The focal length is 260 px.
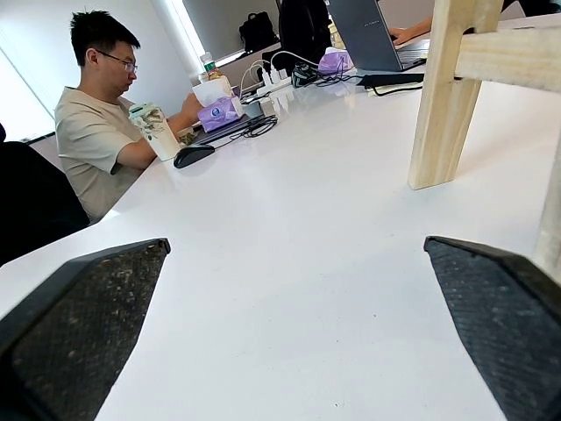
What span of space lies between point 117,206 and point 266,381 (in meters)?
0.578

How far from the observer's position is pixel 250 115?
82.3cm

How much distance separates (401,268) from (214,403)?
15.5cm

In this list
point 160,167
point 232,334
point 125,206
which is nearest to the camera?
point 232,334

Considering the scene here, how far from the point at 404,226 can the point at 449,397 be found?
0.456ft

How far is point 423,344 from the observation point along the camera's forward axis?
0.493 feet

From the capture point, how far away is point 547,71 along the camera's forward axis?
4.89 inches

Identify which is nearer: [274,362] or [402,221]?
[274,362]

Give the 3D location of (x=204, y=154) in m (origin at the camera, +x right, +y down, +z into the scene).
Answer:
(-0.216, -0.188, 0.689)

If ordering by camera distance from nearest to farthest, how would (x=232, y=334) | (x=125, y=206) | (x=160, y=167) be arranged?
(x=232, y=334), (x=125, y=206), (x=160, y=167)

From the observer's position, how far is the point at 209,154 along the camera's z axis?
703 mm

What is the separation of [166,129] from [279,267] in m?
0.661

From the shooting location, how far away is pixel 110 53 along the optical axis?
88.4 cm

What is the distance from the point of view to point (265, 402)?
15.2cm

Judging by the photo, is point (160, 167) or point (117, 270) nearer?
point (117, 270)

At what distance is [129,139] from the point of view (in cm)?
85.7

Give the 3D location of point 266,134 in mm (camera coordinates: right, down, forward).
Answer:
(-53, -239, 685)

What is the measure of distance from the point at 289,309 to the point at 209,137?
0.698 meters

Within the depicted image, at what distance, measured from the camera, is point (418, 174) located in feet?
0.826

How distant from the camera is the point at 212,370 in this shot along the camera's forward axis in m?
0.180

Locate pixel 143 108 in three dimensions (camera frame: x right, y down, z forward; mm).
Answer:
(-380, -313, 700)

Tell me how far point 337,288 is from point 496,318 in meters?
0.142

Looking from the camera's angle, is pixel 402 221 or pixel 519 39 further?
pixel 402 221
